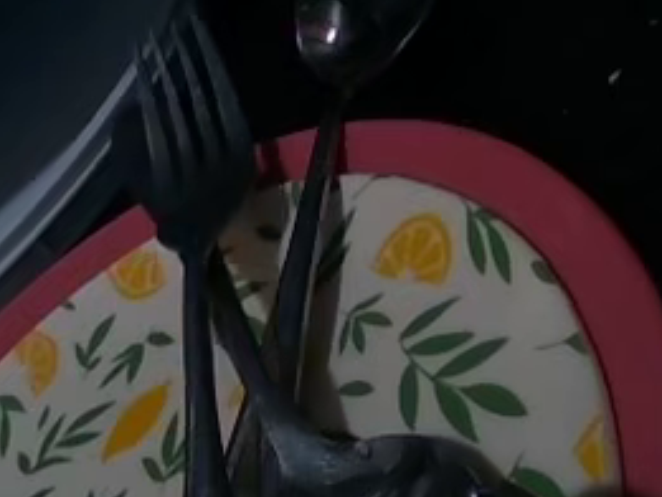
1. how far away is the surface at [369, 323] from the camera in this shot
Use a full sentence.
The surface at [369, 323] is at a depth of 7.0 inches.
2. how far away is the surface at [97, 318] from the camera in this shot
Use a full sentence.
The surface at [97, 318] is at a depth of 9.2 inches.
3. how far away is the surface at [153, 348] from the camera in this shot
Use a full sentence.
The surface at [153, 348] is at a depth of 8.5 inches.
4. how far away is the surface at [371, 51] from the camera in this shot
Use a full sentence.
The surface at [371, 51] is at a depth of 8.8 inches.
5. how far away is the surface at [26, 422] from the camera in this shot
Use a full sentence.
The surface at [26, 422] is at a depth of 9.0 inches.
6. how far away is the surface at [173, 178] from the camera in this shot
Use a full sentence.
The surface at [173, 178] is at a depth of 8.1 inches.
